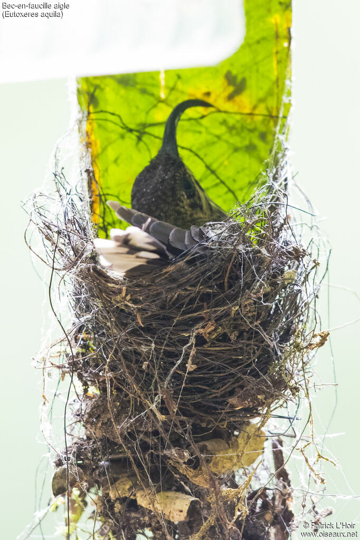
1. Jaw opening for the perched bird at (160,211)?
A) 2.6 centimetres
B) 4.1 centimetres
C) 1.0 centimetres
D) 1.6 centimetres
B) 4.1 centimetres
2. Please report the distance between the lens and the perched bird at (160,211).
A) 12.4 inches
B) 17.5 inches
A) 12.4 inches
